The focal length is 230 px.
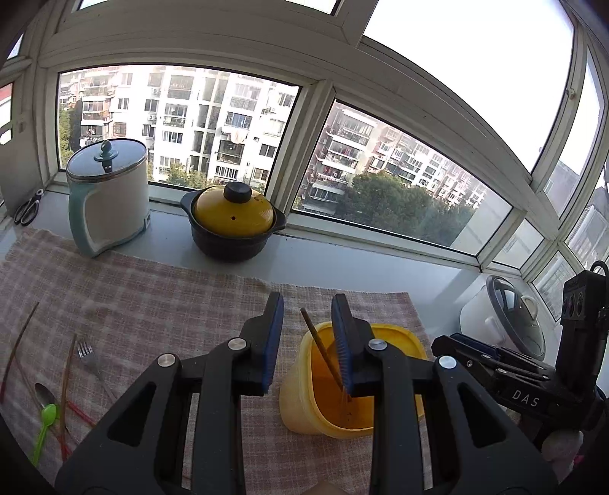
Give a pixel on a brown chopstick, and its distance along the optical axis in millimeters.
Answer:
(324,350), 197 millimeters

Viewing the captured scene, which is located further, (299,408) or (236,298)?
(236,298)

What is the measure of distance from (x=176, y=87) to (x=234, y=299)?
42.6 cm

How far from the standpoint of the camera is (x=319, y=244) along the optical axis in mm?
562

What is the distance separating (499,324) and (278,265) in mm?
475

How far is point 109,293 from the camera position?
264 millimetres

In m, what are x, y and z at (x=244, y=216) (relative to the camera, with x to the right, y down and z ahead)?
(-0.101, -0.039, 0.380)

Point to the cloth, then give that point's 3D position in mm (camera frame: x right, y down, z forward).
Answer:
(152, 297), at (-236, 89, 299)

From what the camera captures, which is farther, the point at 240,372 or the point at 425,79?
the point at 425,79

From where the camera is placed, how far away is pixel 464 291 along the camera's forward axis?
0.633 metres

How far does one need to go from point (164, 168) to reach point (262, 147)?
0.238m

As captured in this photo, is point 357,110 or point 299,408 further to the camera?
point 357,110

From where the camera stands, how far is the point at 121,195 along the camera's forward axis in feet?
0.947

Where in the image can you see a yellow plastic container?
(305,400)

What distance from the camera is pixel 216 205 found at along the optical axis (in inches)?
14.77

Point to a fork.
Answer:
[90,358]

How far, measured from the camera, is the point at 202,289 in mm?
349

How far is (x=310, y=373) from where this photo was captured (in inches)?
6.68

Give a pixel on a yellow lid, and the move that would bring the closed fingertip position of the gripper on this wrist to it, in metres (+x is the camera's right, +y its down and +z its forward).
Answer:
[234,225], offset (-0.113, -0.059, 0.234)

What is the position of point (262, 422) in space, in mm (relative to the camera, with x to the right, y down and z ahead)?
(-54, 229, 226)

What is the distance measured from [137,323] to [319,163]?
0.471m

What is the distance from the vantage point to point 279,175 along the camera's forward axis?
0.470m

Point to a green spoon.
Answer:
[44, 423]
